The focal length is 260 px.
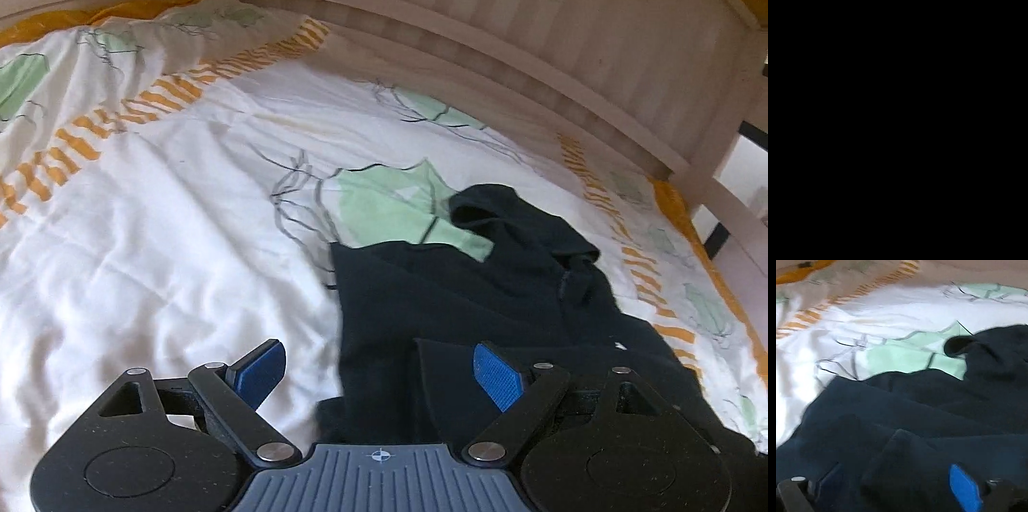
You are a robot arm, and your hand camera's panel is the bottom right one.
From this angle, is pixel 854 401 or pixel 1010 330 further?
pixel 1010 330

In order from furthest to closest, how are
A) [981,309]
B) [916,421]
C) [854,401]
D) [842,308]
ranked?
1. [842,308]
2. [981,309]
3. [854,401]
4. [916,421]

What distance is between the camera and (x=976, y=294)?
65.7 centimetres

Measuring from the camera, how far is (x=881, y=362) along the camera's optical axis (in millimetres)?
378

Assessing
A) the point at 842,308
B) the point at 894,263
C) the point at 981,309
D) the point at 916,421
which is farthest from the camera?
the point at 894,263

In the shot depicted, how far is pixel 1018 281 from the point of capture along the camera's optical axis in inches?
29.31

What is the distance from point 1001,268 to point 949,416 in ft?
2.961

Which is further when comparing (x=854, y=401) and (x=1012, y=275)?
(x=1012, y=275)

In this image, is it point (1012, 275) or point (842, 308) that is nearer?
point (842, 308)

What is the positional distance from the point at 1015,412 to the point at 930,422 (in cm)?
9.0

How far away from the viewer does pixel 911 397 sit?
0.940ft

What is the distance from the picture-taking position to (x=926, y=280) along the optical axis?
0.897 m

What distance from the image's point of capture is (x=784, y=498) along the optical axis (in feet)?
0.238

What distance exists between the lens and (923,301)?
2.171ft

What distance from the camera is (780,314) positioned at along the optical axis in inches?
26.18

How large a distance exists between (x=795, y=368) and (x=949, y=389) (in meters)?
0.244

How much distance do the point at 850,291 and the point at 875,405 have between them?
2.243ft

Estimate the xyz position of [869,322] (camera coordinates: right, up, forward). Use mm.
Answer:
(-71, 143, 554)

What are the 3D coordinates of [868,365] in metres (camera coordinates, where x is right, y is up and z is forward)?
(-0.049, 0.031, 0.377)

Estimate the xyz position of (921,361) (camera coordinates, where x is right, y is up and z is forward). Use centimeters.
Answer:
(2.7, 3.5, 36.3)

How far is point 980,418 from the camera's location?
24.3 centimetres

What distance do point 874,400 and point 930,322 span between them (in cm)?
28.8

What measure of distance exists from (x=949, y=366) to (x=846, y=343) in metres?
0.220
